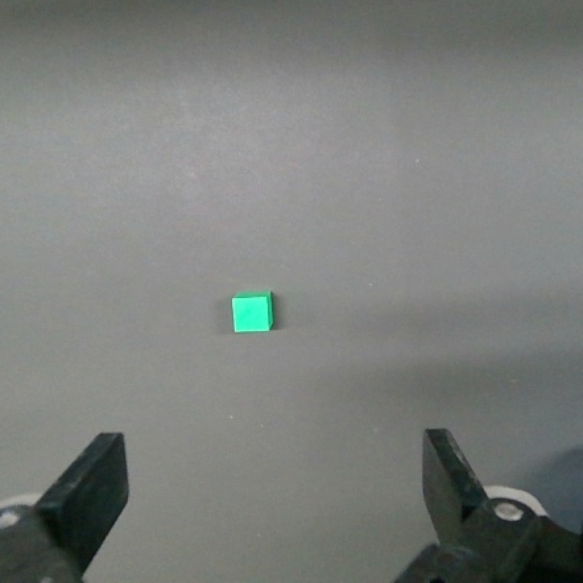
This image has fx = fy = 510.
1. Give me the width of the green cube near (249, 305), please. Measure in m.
0.041 meters.
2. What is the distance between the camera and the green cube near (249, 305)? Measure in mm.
526 millimeters.
